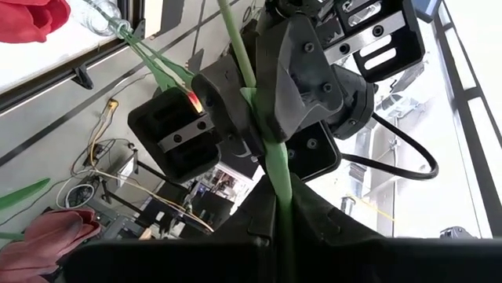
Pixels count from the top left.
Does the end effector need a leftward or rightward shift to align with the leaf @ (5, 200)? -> Left
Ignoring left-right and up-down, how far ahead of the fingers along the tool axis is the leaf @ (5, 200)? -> 7 cm
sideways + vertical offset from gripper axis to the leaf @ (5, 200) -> Left 21 cm, down 6 cm
